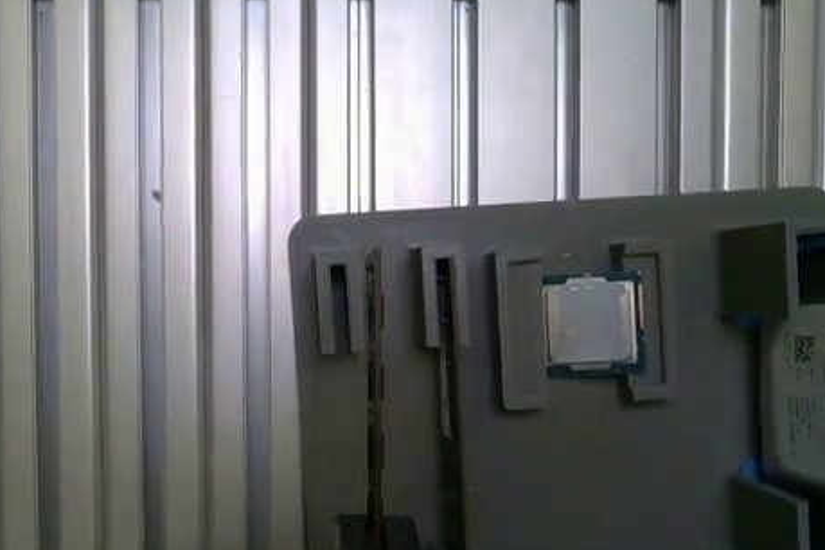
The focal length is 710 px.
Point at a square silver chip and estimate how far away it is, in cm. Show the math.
Position in the image: (592, 310)
Edges: (591, 275), (591, 371)
Size in pixels = 371 − 275 = 96 px
Actual size ≈ 3.4 cm
Distance from the camera = focal length × actual size ÷ size in pixels = 710 × 3.4 ÷ 96 = 25.1 cm
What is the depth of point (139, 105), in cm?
26.4
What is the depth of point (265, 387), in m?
0.266
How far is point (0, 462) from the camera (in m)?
0.265
